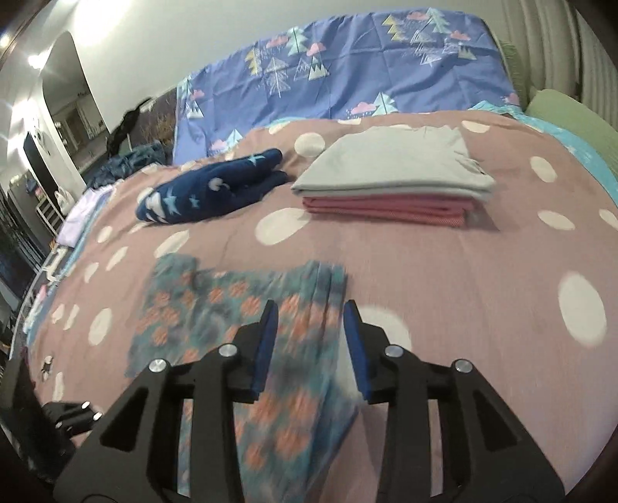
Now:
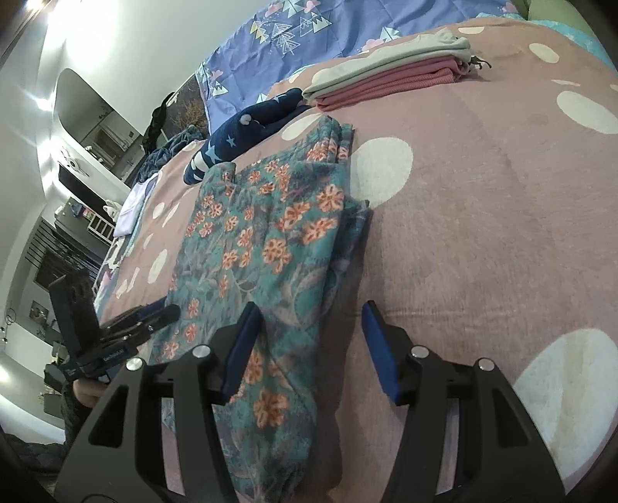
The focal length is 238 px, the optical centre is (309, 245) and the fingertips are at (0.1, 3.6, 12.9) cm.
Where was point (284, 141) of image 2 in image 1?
[257, 244]
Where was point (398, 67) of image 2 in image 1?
[408, 194]
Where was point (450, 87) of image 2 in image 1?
[460, 238]
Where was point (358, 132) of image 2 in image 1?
[352, 283]
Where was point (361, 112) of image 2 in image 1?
[357, 243]
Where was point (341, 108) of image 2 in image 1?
[332, 222]
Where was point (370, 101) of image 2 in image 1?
[367, 226]
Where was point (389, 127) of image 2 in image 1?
[390, 293]
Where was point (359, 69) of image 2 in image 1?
[363, 182]
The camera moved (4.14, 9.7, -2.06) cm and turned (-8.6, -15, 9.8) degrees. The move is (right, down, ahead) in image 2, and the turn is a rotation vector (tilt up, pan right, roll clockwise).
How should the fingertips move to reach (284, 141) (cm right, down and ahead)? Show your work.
In image 1: (257, 244)
Lens distortion: too large to triangulate
Depth ≈ 28.4 cm
Right of the camera ≈ -3.3 cm
Down from the camera ≈ -13.3 cm
From the fingertips = (right, down, depth) − fingertips = (-3.3, -13.3, 28.4) − (0.1, 3.6, 12.9) = (-3.4, -16.9, 15.5) cm
Would closing now pinch that exact spot? no
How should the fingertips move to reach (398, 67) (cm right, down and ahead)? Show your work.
In image 1: (408, 194)
Lens distortion: too large to triangulate
Depth ≈ 19.8 cm
Right of the camera ≈ 10.0 cm
Down from the camera ≈ -20.0 cm
From the fingertips = (right, down, depth) − fingertips = (10.0, -20.0, 19.8) − (0.1, 3.6, 12.9) = (9.9, -23.6, 6.9) cm
Would closing now pinch that exact spot? no
